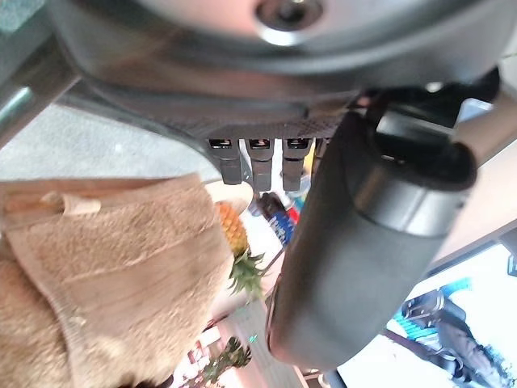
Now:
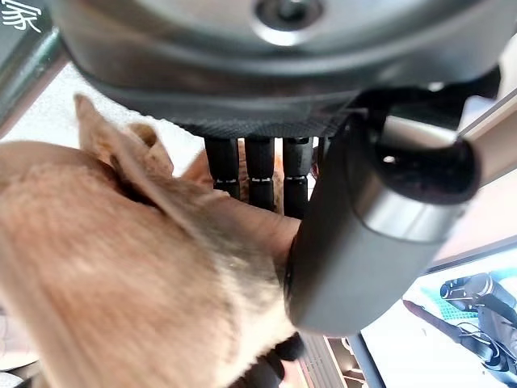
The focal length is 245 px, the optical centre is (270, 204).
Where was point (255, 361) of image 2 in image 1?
out of view
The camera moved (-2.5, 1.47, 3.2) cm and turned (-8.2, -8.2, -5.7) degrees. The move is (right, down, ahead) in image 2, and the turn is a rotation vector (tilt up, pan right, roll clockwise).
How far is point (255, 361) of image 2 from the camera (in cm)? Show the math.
In image 1: out of view, so can't triangulate
Depth ≈ 11.4 cm
